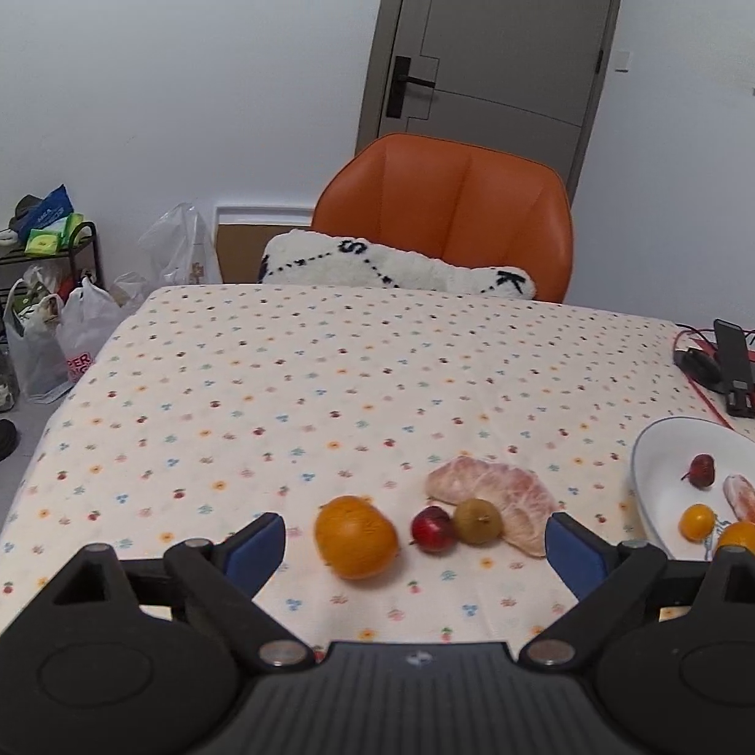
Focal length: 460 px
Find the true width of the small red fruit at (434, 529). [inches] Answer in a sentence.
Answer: A gripper closing on the small red fruit at (434, 529) needs an opening of about 0.9 inches.
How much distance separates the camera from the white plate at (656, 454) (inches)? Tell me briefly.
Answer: The white plate at (656, 454) sits 12.0 inches from the camera.
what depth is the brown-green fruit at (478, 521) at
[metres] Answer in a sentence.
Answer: From the viewpoint of this photo, the brown-green fruit at (478, 521) is 0.242 metres away.
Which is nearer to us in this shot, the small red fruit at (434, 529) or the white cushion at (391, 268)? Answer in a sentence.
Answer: Of the small red fruit at (434, 529) and the white cushion at (391, 268), the lower depth value goes to the small red fruit.
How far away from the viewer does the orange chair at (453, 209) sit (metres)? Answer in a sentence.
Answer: Measured from the camera, the orange chair at (453, 209) is 0.802 metres away.
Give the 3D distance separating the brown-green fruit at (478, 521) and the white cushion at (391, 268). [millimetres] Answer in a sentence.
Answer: A straight line from the brown-green fruit at (478, 521) to the white cushion at (391, 268) would be 589 millimetres long.
